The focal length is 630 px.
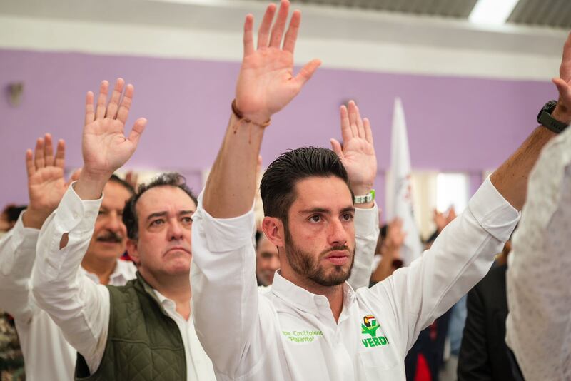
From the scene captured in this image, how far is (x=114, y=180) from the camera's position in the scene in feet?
9.22

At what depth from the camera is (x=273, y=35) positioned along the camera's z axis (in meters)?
1.34

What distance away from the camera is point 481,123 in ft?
24.0

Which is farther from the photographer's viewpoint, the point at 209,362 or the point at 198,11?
the point at 198,11

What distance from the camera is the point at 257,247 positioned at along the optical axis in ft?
12.3

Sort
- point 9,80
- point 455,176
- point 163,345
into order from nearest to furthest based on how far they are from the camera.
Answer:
point 163,345
point 9,80
point 455,176

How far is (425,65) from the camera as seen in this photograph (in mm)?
7199

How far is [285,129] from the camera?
6582 mm

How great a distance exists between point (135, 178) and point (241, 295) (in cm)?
227

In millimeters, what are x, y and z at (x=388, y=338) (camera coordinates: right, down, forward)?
(266, 382, 1625)

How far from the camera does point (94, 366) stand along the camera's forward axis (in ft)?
6.55

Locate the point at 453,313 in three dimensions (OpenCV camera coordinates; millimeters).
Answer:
(1049, 768, 3934)

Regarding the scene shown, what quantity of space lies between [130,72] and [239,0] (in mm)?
1272

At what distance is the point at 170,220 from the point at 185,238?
0.11 meters

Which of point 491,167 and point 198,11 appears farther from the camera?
point 491,167

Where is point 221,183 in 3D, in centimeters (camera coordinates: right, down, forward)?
(-13, -1, 124)

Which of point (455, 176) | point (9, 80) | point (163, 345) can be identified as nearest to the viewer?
point (163, 345)

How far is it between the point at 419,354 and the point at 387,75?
4.02 metres

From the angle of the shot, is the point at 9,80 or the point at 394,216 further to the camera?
the point at 9,80

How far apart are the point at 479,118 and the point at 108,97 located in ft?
14.1

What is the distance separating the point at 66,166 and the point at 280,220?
476 centimetres

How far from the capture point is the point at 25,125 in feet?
19.3

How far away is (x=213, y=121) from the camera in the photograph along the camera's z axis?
6391 millimetres
